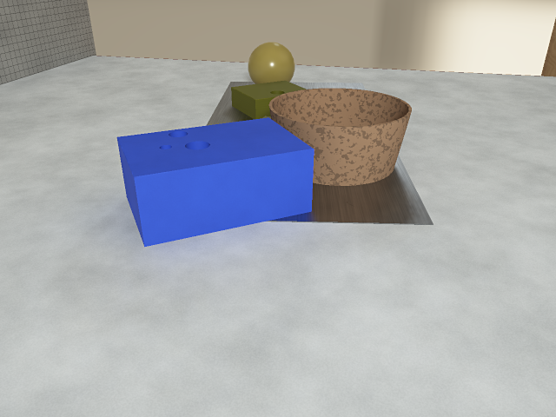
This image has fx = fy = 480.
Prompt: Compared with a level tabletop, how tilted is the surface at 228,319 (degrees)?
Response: Around 0 degrees

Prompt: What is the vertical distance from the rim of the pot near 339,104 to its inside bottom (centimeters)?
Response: Around 5 cm

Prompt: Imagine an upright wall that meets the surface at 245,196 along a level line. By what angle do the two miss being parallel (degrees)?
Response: Around 0 degrees

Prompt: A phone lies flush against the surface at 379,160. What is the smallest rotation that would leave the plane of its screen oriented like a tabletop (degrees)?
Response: Around 81 degrees

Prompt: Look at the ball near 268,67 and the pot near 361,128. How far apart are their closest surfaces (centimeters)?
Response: Around 19 cm

